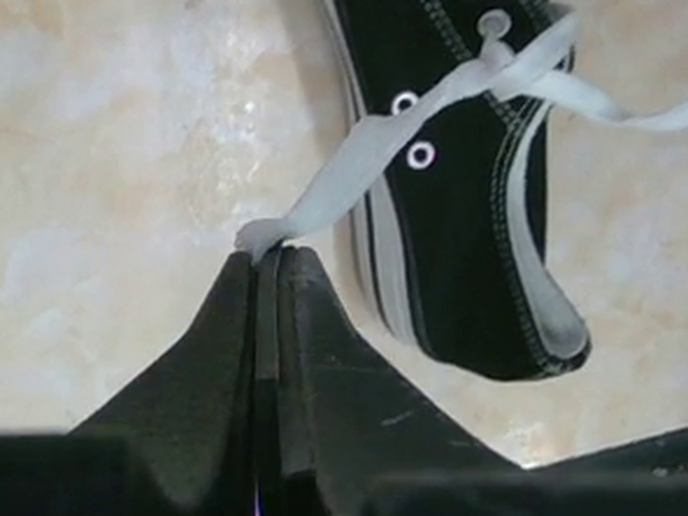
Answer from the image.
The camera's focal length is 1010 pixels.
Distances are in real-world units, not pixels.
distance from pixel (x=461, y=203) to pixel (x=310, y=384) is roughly 24cm
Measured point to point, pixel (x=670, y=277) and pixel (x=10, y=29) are 29cm apart.
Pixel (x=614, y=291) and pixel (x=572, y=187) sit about 6cm from each other.
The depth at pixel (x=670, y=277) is 44cm.
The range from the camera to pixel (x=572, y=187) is 40cm.
